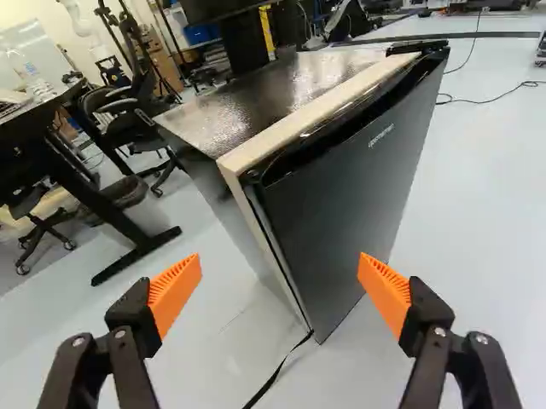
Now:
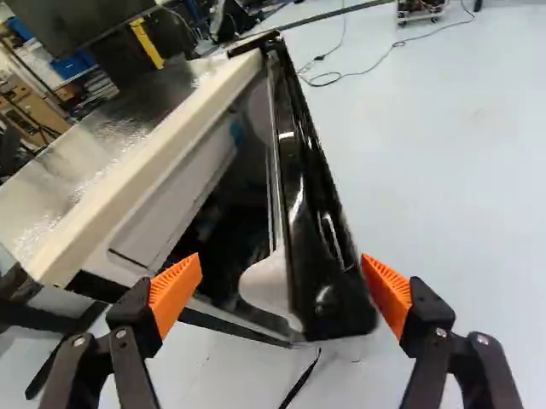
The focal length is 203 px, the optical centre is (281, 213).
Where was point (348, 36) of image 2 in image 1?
[472, 61]
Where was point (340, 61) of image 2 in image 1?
[456, 85]
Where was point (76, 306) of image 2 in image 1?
[155, 227]
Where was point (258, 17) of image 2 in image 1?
[375, 23]
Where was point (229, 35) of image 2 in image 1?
[341, 36]
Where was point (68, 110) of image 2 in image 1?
[185, 72]
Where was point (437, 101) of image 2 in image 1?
out of view
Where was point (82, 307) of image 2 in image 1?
[157, 230]
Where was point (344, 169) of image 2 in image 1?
[427, 194]
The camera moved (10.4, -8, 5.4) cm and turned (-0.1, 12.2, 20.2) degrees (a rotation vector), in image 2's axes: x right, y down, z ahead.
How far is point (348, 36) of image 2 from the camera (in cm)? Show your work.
Match in image 1: (472, 61)
Lens distortion: too large to triangulate
Depth by eye ≈ 259.2 cm
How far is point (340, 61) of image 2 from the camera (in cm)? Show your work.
Match in image 1: (456, 85)
Lens distortion: small
Without the rotation = (456, 85) rotated by (0.1, -12.2, -20.2) degrees = (347, 60)
Parallax in x = 347 − 340 = 7 px, too small to triangulate
Depth by eye ≈ 217.5 cm
